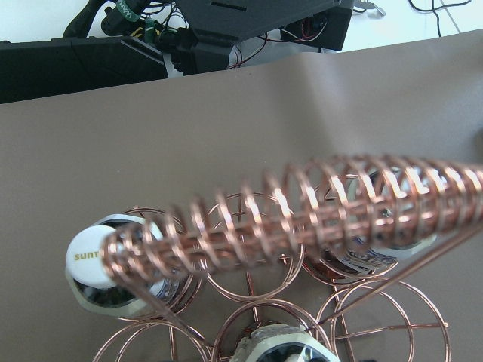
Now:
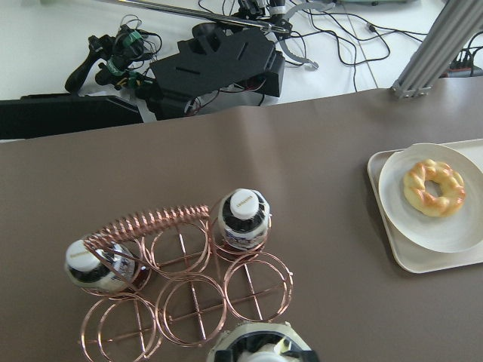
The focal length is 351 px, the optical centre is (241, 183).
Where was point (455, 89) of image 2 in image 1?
out of view
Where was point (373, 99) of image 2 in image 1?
[480, 42]
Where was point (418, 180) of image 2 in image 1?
out of view
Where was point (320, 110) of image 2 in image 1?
[411, 57]
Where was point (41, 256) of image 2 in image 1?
[32, 266]
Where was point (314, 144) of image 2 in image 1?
[409, 102]
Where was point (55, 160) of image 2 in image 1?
[51, 130]
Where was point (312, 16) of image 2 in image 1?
out of view
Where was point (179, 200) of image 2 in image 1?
[228, 184]
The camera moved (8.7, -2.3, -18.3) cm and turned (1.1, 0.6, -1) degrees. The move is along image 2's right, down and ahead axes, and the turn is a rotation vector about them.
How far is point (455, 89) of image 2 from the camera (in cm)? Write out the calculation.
In image 1: out of view, so can't triangulate
Depth ≈ 72.2 cm
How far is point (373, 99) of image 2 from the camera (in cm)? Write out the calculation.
In image 1: (480, 42)
Lens distortion: small
With the camera's turn undone = (480, 42) rotated by (-1.1, -0.6, 1) degrees = (475, 55)
Parallax in x = 475 - 373 = 102 px
Pixels from centre = 475 - 241 = 234 px
Depth = (focal length · move right - pixels from centre · move ahead) / parallax = (351 · 8.7 - 234 · (-18.3)) / 102 = (3053.7 - (-4282.2)) / 102 = 7335.9 / 102 = 71.9 cm
